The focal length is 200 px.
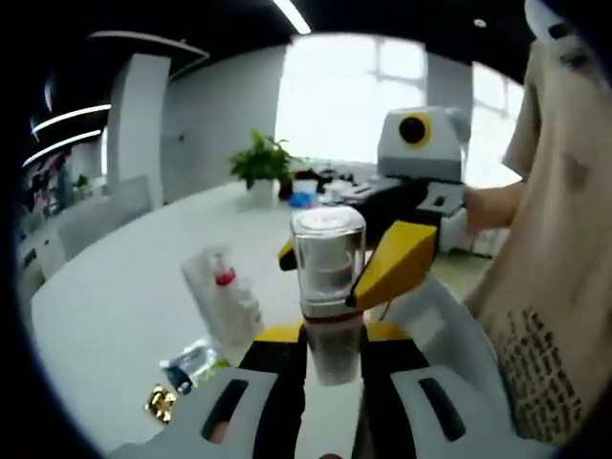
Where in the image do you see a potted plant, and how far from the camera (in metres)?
(260, 164), 0.931 metres

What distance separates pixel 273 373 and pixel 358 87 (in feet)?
8.225

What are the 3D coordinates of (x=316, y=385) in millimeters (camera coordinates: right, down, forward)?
(-14, 231, 250)

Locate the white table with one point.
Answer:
(105,297)

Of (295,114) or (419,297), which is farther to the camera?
(295,114)

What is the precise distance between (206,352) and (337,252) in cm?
35.0

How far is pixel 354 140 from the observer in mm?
2098

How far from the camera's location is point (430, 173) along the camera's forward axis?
146 mm

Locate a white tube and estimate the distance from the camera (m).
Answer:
[211, 301], 0.241 m

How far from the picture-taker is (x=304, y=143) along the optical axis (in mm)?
2176

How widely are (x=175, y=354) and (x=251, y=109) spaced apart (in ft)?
8.523

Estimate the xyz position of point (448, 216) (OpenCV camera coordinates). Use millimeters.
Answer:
(67, -10, 97)

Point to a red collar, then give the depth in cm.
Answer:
(226, 277), 27.6 cm

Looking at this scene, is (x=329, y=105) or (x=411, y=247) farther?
(x=329, y=105)

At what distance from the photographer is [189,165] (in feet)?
7.742

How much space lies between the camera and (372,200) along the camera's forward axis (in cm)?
13.4

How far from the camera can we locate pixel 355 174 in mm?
2096

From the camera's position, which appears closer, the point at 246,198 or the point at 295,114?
the point at 246,198

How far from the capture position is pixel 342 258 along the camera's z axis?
0.069 metres

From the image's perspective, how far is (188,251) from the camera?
0.543 meters

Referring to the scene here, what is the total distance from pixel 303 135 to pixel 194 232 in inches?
74.06
